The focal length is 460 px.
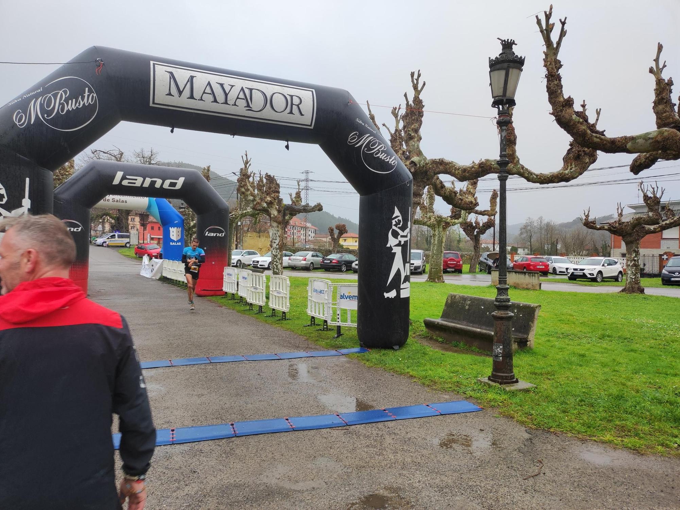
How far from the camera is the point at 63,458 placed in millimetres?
1687

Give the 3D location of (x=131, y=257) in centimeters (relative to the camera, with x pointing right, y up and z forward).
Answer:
(-2020, -27, 4500)

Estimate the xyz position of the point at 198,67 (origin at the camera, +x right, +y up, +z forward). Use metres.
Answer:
(-2.16, 2.86, 7.09)

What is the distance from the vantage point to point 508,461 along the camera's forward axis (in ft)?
13.3

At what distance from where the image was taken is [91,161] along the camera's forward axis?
14774mm

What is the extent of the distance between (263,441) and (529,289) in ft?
59.8

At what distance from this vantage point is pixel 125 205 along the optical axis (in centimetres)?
2092

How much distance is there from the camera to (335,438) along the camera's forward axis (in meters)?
4.50

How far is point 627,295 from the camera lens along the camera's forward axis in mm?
18671

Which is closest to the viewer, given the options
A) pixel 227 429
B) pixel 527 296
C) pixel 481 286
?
pixel 227 429

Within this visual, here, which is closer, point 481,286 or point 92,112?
point 92,112

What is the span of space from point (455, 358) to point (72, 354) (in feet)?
22.4

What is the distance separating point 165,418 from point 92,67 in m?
4.74

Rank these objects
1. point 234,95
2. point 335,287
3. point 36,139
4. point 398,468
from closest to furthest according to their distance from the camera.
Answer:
1. point 398,468
2. point 36,139
3. point 234,95
4. point 335,287

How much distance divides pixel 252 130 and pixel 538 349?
20.7 ft

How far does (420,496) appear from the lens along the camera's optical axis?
3439 mm

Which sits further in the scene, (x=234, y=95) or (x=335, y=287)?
(x=335, y=287)

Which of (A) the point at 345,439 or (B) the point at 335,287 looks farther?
(B) the point at 335,287

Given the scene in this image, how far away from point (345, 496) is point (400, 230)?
5.32m

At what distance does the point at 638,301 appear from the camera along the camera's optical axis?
1687 centimetres

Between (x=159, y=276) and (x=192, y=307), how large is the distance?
524 inches

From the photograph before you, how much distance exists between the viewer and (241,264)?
33032 mm

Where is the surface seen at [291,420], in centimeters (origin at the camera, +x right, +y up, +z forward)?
(-51, -177, 494)
